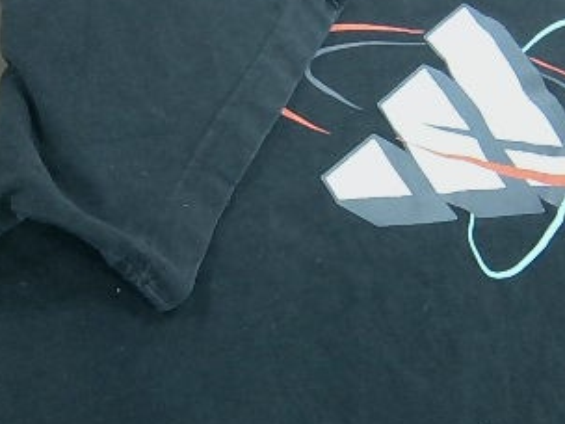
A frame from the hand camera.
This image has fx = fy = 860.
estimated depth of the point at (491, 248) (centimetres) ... 42
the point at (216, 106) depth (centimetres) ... 38
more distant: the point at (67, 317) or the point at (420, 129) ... point at (420, 129)
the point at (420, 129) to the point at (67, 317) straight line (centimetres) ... 20
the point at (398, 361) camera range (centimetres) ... 37
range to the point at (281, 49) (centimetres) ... 40
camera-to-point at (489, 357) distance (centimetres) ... 40
